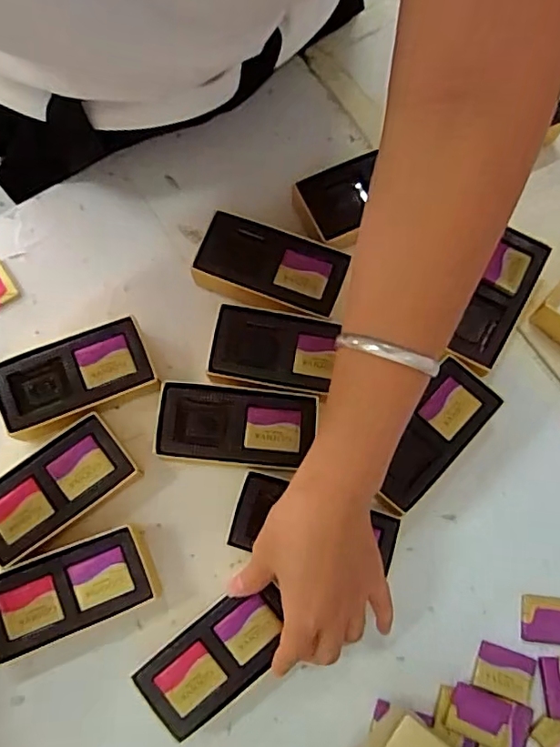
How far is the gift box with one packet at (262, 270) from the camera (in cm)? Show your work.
Opposite edges: (199, 244), (340, 291)
Physical size ≈ 11.8 cm
Size in the image = sqrt((340 - 199)^2 + (291 - 244)^2) = 149 px
Focal length ≈ 560 px
Depth = focal length * physical size / size in the image = 560 * 11.8 / 149 = 44.3 cm
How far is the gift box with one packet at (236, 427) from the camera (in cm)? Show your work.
Opposite edges: (157, 417), (315, 435)
Physical size ≈ 11.8 cm
Size in the image = sqrt((315 - 157)^2 + (435 - 417)^2) = 159 px
Depth = focal length * physical size / size in the image = 560 * 11.8 / 159 = 41.6 cm
